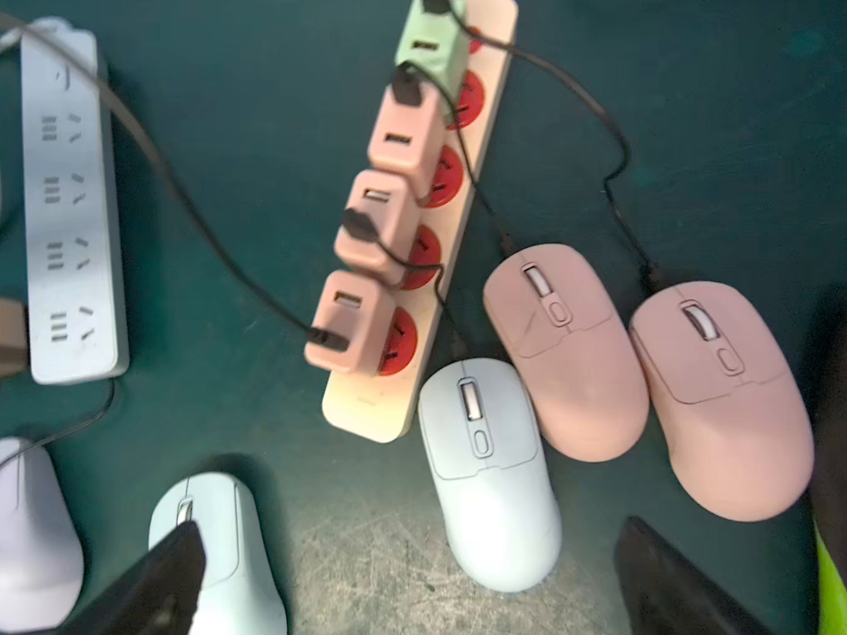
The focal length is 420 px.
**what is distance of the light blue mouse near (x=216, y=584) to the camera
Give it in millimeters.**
217 mm or so.

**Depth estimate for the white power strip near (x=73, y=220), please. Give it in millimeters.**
I'd estimate 271 mm.

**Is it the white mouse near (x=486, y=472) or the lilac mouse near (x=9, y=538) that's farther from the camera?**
The lilac mouse is the more distant one.

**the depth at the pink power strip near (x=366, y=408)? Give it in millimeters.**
227 mm or so.

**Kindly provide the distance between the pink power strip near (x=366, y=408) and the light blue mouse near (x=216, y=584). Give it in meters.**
Roughly 0.115 m in a straight line.

